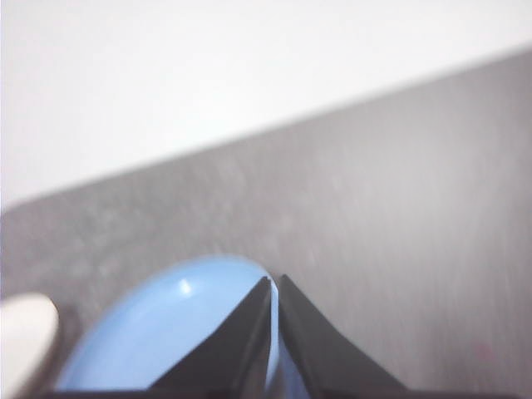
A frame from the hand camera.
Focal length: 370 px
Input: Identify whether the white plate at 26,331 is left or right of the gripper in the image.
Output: left
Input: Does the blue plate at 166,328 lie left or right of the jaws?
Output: left
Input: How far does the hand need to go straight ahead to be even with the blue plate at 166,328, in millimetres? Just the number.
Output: 179
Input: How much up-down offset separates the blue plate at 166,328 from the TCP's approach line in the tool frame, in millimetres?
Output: 168 down
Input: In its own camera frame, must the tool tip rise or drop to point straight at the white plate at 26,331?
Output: down
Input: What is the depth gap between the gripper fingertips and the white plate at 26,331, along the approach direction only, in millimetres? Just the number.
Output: 227
